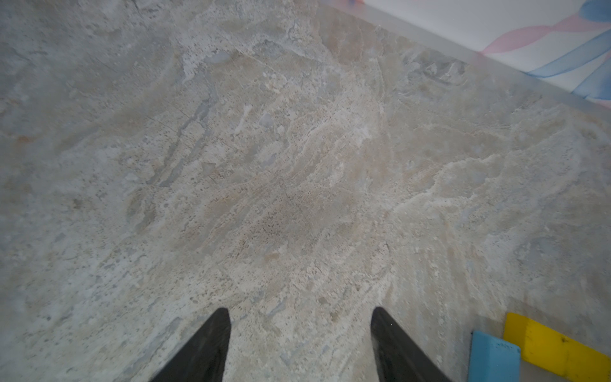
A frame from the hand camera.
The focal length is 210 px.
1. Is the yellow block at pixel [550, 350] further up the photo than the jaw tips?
Nope
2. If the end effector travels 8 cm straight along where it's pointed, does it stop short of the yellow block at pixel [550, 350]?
Nope
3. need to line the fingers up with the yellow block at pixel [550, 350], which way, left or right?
Right
